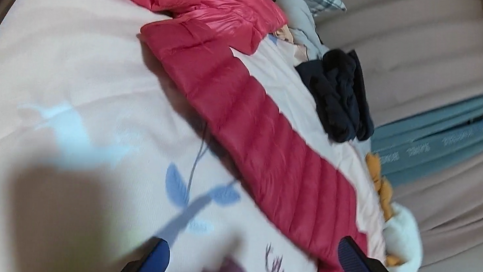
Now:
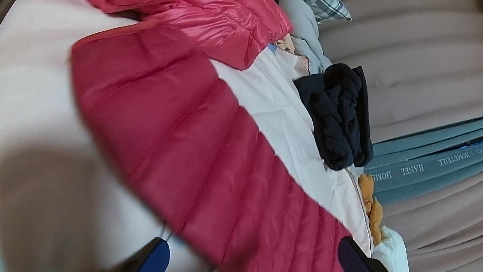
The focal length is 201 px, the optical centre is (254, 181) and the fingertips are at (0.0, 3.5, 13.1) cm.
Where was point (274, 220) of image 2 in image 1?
[282, 153]
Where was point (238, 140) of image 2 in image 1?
[252, 93]
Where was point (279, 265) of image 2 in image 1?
[289, 190]
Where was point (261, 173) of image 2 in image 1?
[270, 117]
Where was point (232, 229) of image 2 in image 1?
[251, 142]
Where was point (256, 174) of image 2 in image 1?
[266, 116]
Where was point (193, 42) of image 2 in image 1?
[214, 31]
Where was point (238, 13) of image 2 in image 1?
[243, 10]
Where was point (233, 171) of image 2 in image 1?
[250, 108]
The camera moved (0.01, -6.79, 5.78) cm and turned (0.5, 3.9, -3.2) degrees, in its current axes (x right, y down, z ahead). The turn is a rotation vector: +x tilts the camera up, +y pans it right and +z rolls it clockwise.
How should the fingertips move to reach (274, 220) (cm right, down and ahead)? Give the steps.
Same point in image 1: (282, 153)
Lens distortion: small
Without the rotation = (282, 153) rotated by (-0.5, -3.9, 3.2) degrees = (270, 156)
Parallax in y = 156 − 220 = -64 px
Pixels from centre = 156 − 181 = -25 px
Depth = (focal length × move down − pixels from centre × move ahead) ÷ parallax = (201 × (-6.79) − (-25) × 5.78) ÷ (-64) = (-1364.79 − (-144.5)) ÷ (-64) = -1220.29 ÷ (-64) = 19.1 cm
Right of the camera = (x − centre x) × depth ÷ focal length = (274 − 254) × 19.1 ÷ 201 = 1.9 cm
Down from the camera = (y − centre y) × depth ÷ focal length = (220 − 181) × 19.1 ÷ 201 = 3.7 cm
From the fingertips = (right, down, depth) − fingertips = (1.9, 3.7, 19.1) − (0.0, 3.5, 13.1) = (1.9, 0.2, 6.0) cm
Between the fingers? no
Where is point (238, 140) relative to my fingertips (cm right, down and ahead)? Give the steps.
Same point in image 1: (252, 93)
Lens distortion: too large to triangulate
Estimated depth ≈ 16.6 cm
Right of the camera = (x − centre x) × depth ÷ focal length = (238 − 254) × 16.6 ÷ 201 = -1.3 cm
Down from the camera = (y − centre y) × depth ÷ focal length = (140 − 181) × 16.6 ÷ 201 = -3.4 cm
From the fingertips = (right, down, depth) − fingertips = (-1.3, -3.4, 16.6) − (0.0, 3.5, 13.1) = (-1.3, -6.9, 3.5) cm
Between the fingers? no
